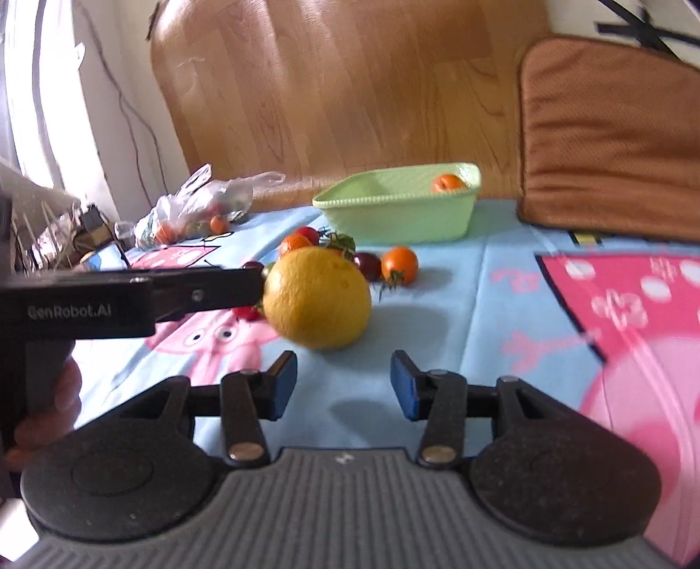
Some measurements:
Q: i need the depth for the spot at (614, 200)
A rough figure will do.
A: Looks like 12 in.
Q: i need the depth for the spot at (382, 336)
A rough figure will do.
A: Looks like 8 in.
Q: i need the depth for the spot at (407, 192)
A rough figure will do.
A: Looks like 17 in.
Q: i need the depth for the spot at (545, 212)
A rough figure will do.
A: Looks like 12 in.
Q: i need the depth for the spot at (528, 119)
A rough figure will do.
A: Looks like 14 in.
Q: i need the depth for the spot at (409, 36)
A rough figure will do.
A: Looks like 14 in.
